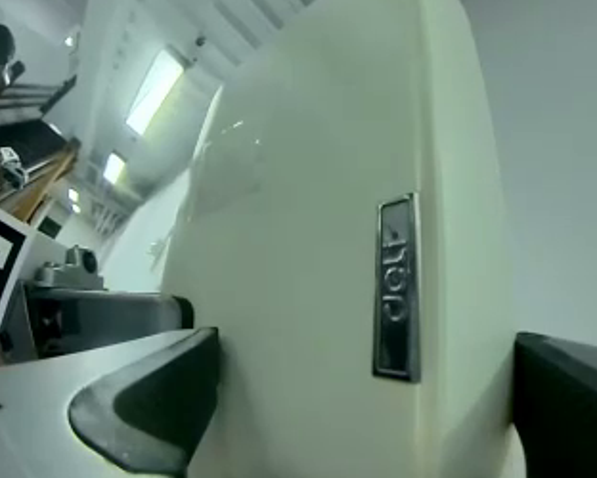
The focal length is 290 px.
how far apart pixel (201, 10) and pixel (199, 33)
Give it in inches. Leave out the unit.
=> 7
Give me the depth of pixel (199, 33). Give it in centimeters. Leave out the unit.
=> 162
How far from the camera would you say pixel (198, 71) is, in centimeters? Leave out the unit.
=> 192
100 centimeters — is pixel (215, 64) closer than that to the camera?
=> No
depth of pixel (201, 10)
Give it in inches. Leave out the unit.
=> 58
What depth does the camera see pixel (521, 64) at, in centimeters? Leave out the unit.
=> 35
